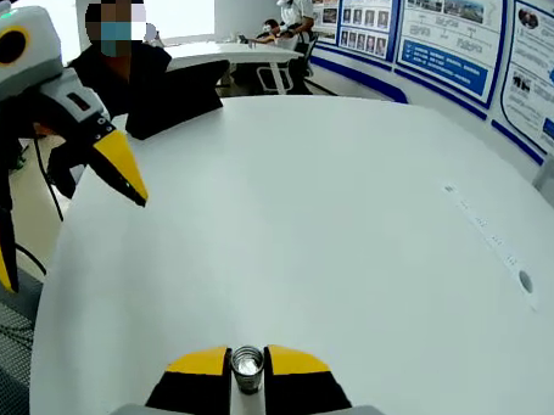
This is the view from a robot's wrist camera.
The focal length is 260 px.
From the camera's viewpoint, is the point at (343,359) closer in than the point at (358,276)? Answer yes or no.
yes
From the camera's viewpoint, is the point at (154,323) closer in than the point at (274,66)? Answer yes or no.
yes
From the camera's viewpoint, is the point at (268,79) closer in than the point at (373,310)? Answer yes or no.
no
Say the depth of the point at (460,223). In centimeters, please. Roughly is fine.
31
